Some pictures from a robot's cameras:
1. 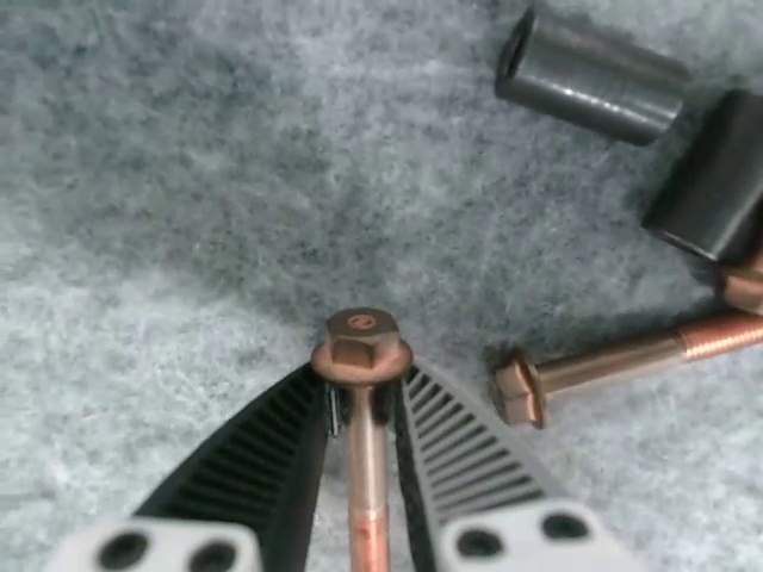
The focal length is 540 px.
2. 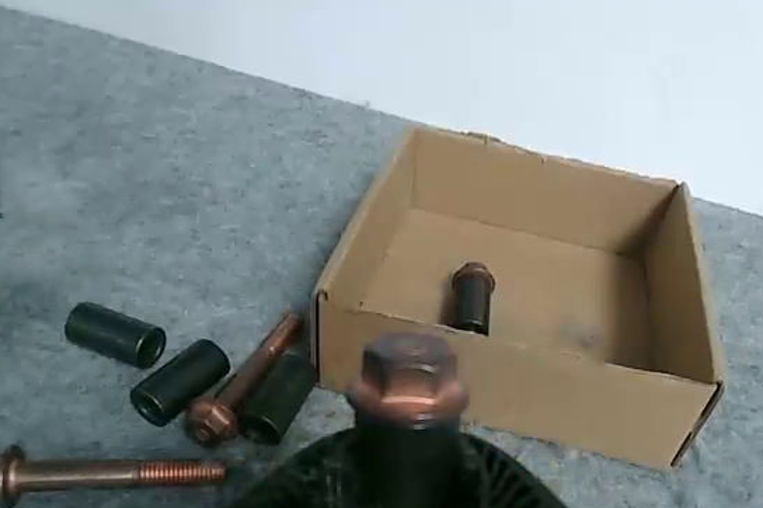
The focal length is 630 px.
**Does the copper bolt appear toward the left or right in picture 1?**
right

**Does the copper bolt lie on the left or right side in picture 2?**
left

